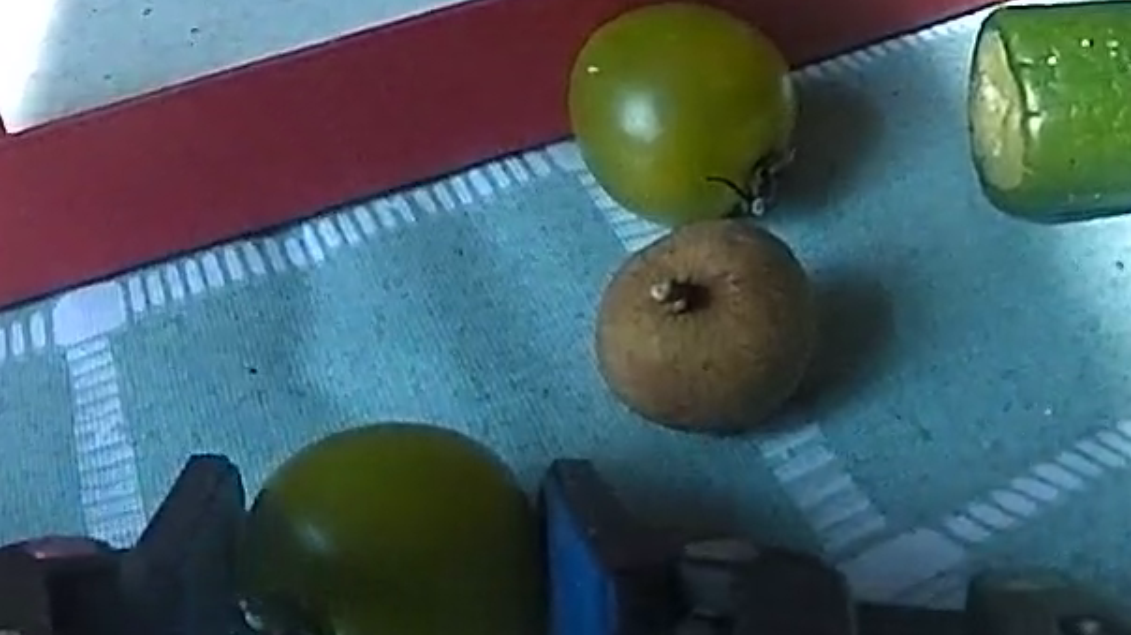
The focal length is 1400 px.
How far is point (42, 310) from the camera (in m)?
0.23
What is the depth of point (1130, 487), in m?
0.15
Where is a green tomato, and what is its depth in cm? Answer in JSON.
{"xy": [390, 574], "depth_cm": 13.3}
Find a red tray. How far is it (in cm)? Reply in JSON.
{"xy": [412, 103], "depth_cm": 22.9}
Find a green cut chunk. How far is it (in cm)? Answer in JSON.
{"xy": [1088, 109], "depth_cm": 18.4}
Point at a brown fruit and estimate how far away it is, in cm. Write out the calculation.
Location: (705, 324)
Edges: (594, 325), (819, 325)
Size in pixels = 819 − 594 = 225 px
Physical size ≈ 2.9 cm
Depth = focal length × physical size ÷ size in pixels = 1400 × 2.9 ÷ 225 = 18.0 cm
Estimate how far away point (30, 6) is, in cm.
32.6
